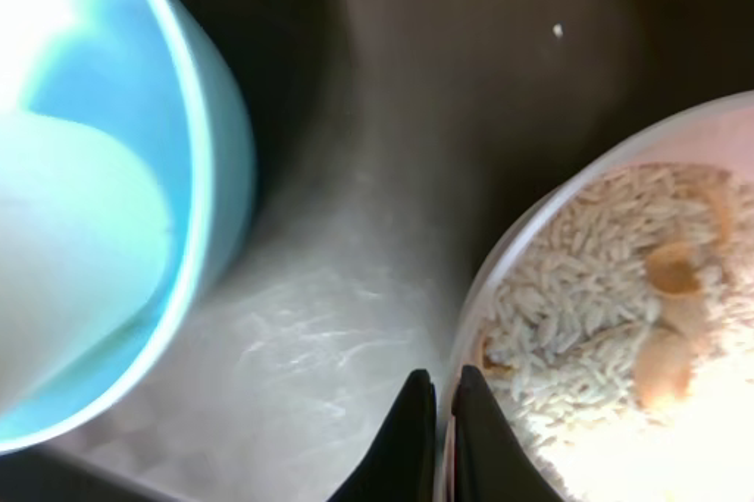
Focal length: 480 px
### How far should the hand move laterally to line up with the light blue bowl at pixel 127,75 (cm)? Digits only. Use signs: + is right.
-8.3

### Teleop check — nudging the hand 10 cm forward, would it still be short of the light blue bowl at pixel 127,75?
no

### which way in the cam pic up or down so the jaws face the light blue bowl at pixel 127,75
up

